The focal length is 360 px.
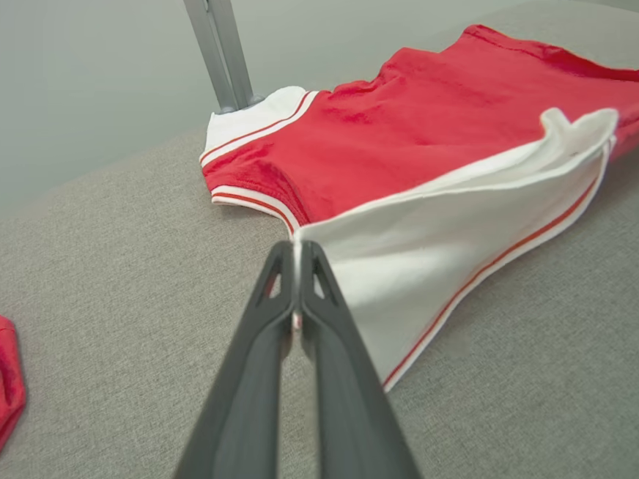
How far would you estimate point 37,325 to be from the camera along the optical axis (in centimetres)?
25.3

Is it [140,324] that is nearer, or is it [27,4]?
[140,324]

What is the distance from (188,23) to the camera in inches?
23.65

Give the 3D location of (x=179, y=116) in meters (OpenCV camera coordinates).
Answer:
(-0.286, -0.252, 0.697)

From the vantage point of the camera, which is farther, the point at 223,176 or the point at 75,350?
the point at 223,176

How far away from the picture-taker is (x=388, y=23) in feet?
2.65

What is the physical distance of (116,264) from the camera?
0.28m

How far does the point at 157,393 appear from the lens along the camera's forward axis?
0.703 feet

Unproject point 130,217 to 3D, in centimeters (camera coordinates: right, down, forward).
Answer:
(-18.0, -2.2, 32.2)

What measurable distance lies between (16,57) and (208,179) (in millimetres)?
481

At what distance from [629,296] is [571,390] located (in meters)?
0.08

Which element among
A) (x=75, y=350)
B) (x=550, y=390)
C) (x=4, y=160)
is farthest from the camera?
(x=4, y=160)

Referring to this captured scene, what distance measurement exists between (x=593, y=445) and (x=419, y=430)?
92 millimetres

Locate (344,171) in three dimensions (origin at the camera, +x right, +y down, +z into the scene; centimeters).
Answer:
(2.2, -6.1, 31.9)

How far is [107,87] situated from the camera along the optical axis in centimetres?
59.5

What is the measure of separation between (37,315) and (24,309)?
0.72 inches

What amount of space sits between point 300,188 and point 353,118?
12.7 cm

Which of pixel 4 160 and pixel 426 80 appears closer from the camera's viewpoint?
pixel 426 80

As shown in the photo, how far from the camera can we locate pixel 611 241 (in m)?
0.27

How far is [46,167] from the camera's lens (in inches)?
24.57

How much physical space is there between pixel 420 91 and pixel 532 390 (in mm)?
303

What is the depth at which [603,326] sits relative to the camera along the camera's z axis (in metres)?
0.23

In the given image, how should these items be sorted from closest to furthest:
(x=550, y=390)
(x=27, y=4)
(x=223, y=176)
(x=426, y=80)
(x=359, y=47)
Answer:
1. (x=550, y=390)
2. (x=223, y=176)
3. (x=426, y=80)
4. (x=27, y=4)
5. (x=359, y=47)
